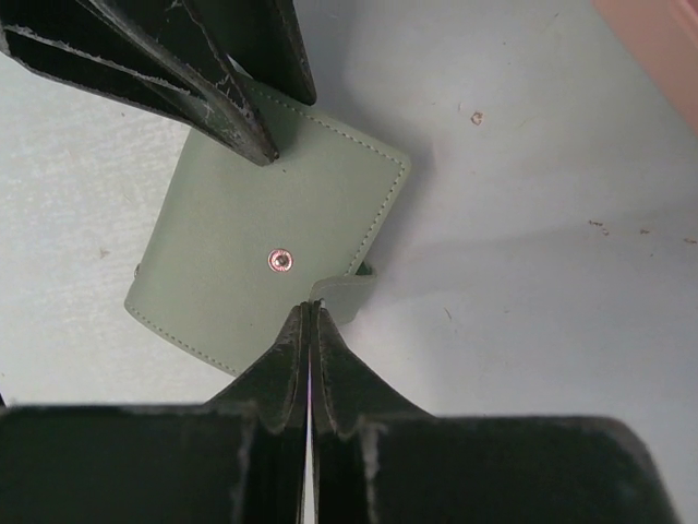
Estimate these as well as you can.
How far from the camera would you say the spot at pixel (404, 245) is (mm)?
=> 183
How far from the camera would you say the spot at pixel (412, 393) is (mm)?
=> 201
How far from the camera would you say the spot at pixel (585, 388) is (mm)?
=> 192
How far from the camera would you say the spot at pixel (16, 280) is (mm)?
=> 207
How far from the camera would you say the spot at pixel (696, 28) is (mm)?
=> 115
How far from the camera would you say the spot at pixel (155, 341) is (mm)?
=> 209
